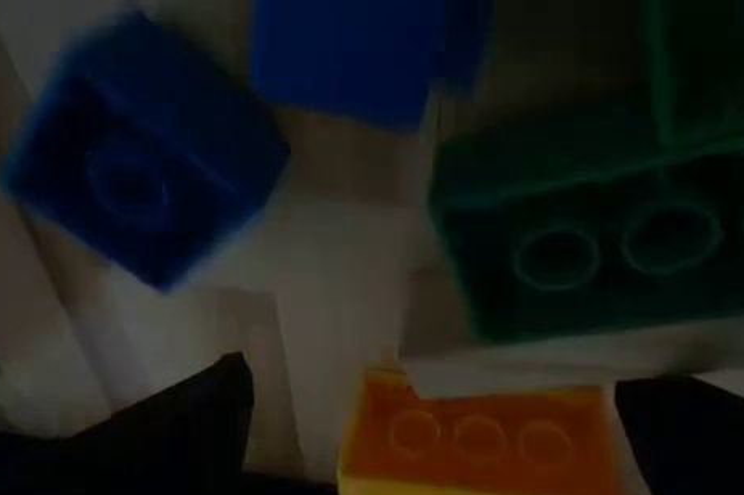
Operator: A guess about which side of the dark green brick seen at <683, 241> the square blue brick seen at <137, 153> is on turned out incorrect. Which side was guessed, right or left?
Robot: Right
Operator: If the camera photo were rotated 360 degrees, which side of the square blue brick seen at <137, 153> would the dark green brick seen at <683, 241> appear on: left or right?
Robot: Right
